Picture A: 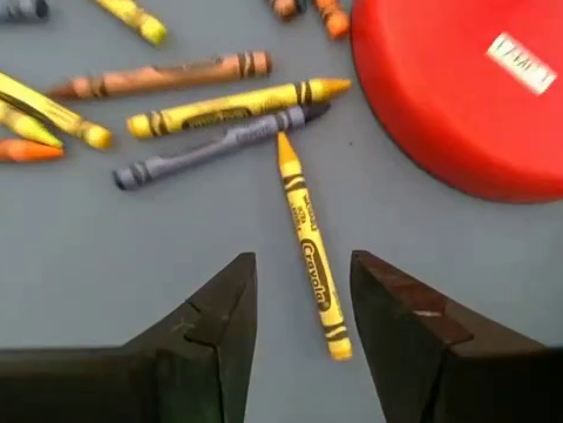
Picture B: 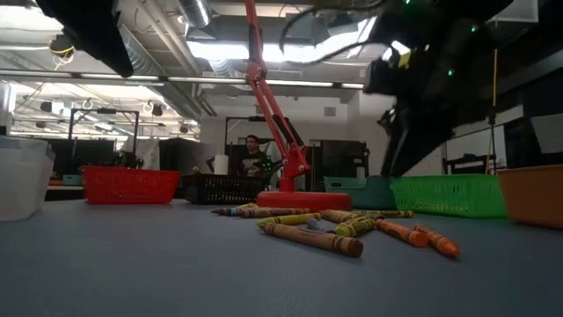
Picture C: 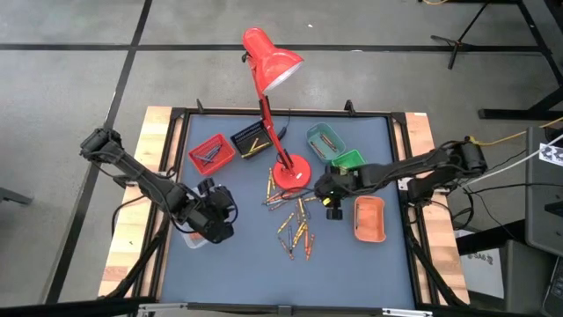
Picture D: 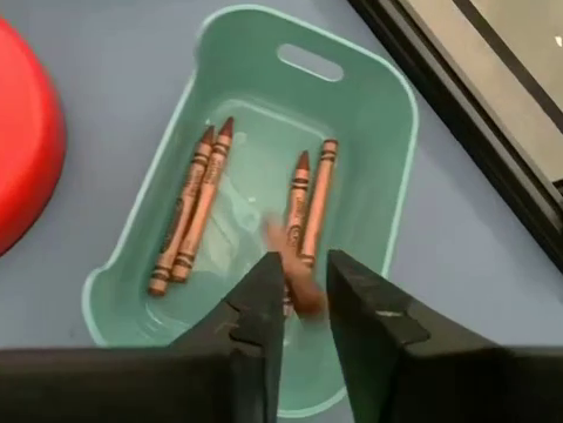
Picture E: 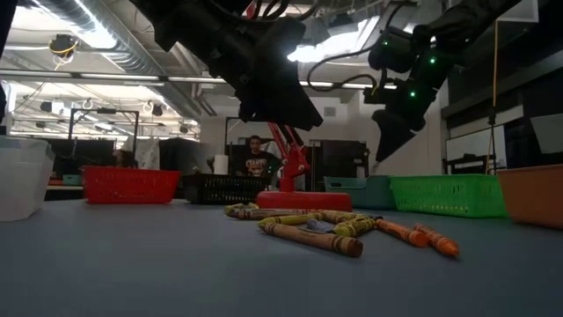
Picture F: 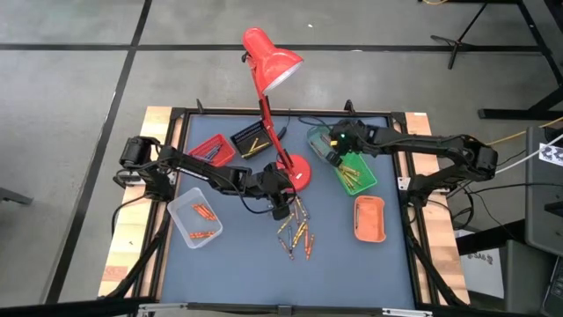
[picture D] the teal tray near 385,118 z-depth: 18.8 centimeters
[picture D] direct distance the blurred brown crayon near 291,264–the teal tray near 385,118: 8.6 centimeters
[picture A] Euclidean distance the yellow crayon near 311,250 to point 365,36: 8.7 centimeters
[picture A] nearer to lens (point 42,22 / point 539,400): point 539,400
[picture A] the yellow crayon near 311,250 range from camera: 15.0 centimeters
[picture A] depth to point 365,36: 15.3 centimeters
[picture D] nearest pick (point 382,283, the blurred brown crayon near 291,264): point 382,283
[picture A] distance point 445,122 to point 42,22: 16.5 centimeters
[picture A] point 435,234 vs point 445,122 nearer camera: point 445,122
